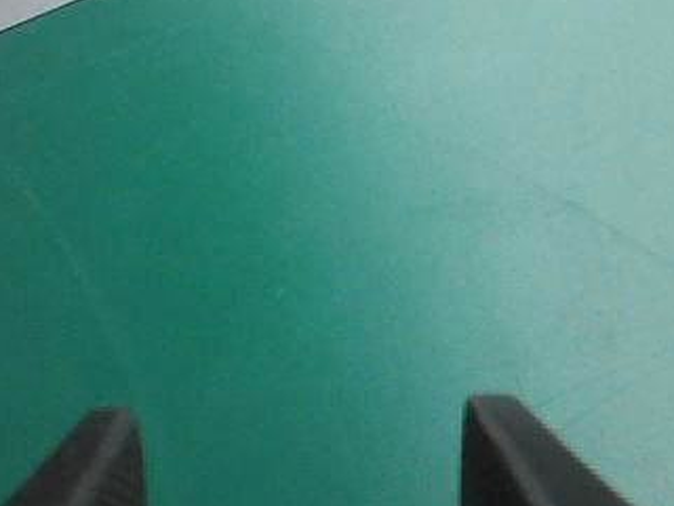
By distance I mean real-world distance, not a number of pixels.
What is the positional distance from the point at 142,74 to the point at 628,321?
11.61 inches

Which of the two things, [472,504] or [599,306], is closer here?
[472,504]

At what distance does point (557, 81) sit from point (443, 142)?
61 millimetres

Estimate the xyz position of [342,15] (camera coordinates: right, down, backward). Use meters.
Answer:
(0.003, -0.128, -0.557)

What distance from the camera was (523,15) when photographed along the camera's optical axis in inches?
20.65

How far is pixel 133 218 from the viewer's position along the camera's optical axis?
0.523 meters

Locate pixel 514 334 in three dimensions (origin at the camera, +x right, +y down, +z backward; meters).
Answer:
(0.074, 0.034, -0.441)

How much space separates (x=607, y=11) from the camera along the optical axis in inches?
20.19

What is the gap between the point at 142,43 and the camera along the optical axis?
0.584 meters

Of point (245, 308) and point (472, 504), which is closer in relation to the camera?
point (472, 504)

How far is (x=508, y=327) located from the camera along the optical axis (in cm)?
44.4

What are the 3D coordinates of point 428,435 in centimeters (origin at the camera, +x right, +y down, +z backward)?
(3.7, 7.4, -42.9)

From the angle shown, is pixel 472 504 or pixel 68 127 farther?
pixel 68 127

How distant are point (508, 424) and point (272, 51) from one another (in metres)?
0.468

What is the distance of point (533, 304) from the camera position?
1.463 feet

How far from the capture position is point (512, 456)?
0.101 meters

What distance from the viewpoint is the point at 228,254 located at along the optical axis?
498 millimetres

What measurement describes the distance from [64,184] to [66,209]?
0.055 feet

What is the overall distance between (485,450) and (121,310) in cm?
41.0

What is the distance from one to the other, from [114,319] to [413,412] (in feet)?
0.506

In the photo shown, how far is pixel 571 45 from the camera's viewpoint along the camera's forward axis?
1.667 ft
